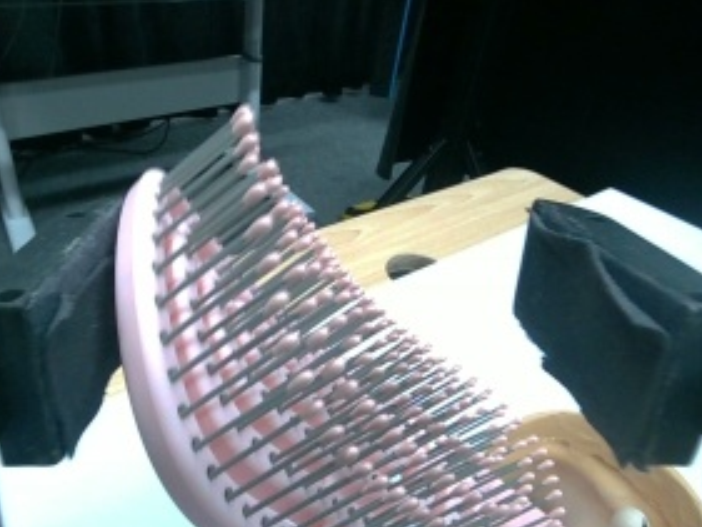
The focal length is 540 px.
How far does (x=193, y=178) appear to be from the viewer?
7.8cm

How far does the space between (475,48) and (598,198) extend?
906mm

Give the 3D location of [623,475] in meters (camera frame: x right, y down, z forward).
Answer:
(0.095, 0.074, 0.201)

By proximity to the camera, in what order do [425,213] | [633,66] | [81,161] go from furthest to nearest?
[81,161]
[633,66]
[425,213]

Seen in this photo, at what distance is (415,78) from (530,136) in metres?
0.308

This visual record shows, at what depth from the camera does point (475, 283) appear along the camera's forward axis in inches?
15.58

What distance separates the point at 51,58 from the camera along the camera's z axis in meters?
1.461

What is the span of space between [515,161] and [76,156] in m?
1.411

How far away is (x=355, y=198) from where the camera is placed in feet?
5.814

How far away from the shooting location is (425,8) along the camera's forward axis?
4.122 ft

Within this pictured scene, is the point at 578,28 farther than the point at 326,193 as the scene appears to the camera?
No

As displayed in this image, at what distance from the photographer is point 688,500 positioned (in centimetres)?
18.3

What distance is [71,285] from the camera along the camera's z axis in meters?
0.072

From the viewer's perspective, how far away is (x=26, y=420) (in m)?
0.068

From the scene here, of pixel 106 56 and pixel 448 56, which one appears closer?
pixel 448 56

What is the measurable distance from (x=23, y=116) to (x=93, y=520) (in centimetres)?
142.4

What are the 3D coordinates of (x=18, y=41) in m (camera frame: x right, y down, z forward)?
(-0.903, -0.606, 1.370)

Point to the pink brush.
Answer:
[313,378]
